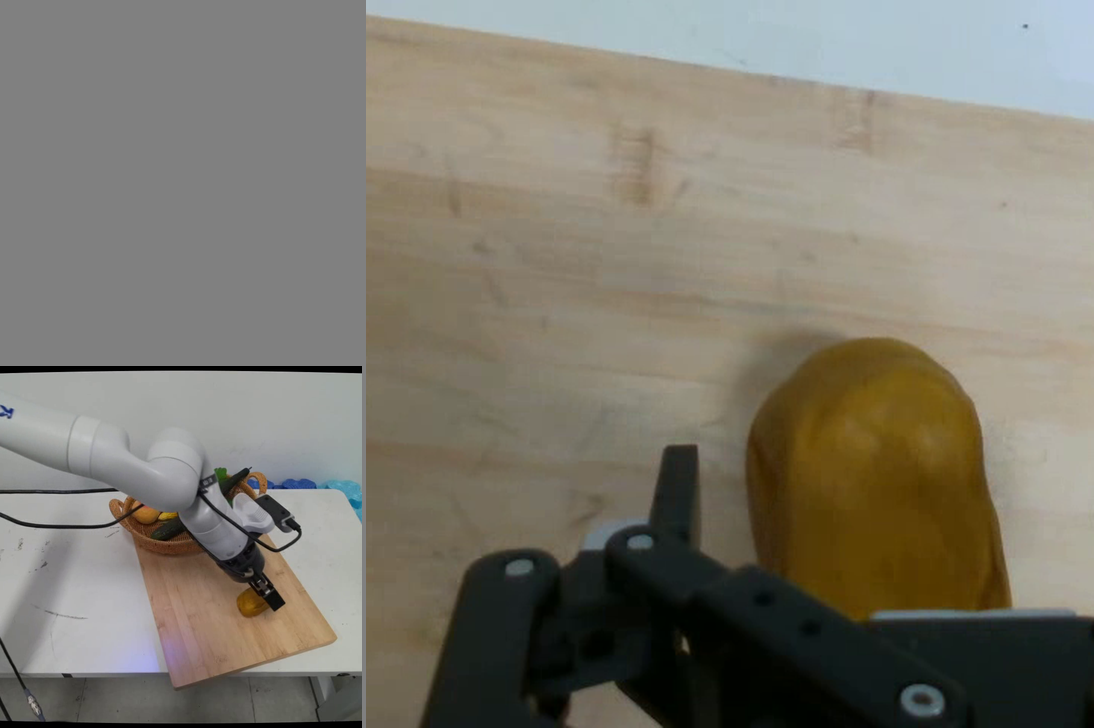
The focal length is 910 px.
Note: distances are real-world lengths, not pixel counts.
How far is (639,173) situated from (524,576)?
14.0cm

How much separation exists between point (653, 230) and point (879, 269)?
61mm

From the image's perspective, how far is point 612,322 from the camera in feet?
0.767

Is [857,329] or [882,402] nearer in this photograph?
[882,402]

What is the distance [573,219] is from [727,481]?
0.258 feet

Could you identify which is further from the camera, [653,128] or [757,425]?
[653,128]

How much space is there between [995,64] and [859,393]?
0.136 meters

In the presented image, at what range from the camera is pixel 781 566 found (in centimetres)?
18.9

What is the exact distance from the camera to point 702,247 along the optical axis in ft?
0.789

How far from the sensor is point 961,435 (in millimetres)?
192

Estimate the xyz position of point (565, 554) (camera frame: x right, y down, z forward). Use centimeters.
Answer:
(-3.9, 4.6, 22.1)

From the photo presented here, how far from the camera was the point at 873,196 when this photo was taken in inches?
9.78

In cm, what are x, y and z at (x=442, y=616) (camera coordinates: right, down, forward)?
(-6.6, 5.9, 21.6)

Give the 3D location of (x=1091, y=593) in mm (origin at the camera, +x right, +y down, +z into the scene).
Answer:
(91, 58, 231)

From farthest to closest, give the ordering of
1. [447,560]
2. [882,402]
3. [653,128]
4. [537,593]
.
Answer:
1. [653,128]
2. [447,560]
3. [882,402]
4. [537,593]

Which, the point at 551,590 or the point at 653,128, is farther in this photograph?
the point at 653,128

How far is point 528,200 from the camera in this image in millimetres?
239

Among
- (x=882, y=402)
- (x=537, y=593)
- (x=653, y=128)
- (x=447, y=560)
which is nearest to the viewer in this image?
(x=537, y=593)

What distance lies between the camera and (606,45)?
0.856ft

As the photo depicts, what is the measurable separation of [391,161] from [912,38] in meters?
0.152

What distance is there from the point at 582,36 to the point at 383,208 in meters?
0.075

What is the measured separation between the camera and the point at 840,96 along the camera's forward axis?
0.254 meters

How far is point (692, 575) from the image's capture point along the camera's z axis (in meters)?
0.126
